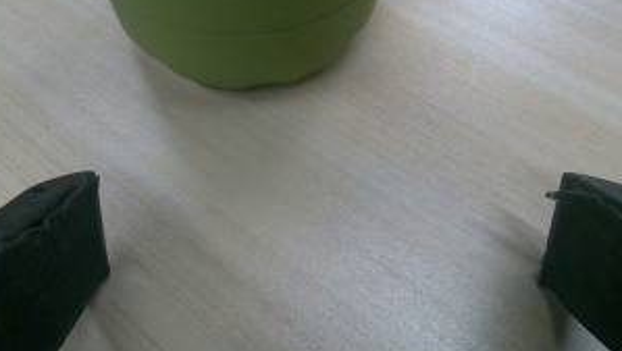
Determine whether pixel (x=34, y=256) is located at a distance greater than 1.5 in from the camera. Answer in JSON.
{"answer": true}
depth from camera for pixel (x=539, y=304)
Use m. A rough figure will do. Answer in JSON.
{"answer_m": 0.10}
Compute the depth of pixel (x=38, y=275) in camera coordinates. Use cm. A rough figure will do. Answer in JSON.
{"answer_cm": 6}
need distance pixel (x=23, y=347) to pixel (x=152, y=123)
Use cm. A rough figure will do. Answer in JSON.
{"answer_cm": 6}
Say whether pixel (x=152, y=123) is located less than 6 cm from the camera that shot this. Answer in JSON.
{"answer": false}
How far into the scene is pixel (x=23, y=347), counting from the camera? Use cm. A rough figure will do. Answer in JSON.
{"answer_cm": 6}
